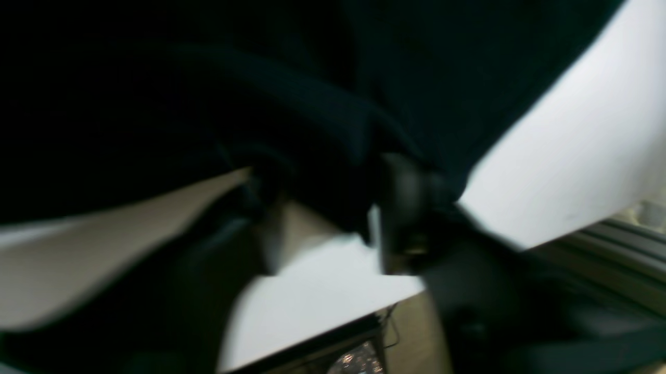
Along the camera's viewing axis, the point at (31, 285) is 95 millimetres out.
The distance between the lens and the point at (37, 283) is 95 millimetres.
The distance from the camera to the point at (11, 267) is 91 millimetres.
The camera is separated from the point at (23, 273) by 93 millimetres.
The distance from the camera to the point at (51, 253) is 93 millimetres.
The picture puts the point at (15, 296) at a depth of 94 millimetres.
